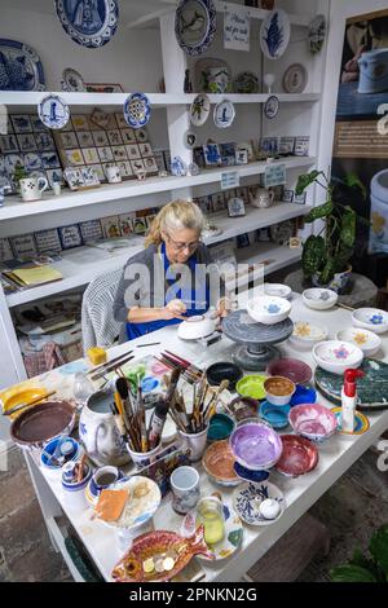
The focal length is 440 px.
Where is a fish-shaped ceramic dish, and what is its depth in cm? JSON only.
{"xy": [159, 554], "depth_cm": 93.7}
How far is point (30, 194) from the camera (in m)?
2.070
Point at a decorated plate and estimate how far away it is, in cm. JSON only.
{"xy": [228, 537], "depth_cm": 97.8}
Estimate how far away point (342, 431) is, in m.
1.224
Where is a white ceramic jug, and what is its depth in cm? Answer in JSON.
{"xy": [101, 431], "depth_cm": 108.5}
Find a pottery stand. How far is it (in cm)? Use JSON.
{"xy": [255, 339], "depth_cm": 139.3}
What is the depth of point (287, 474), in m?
1.096
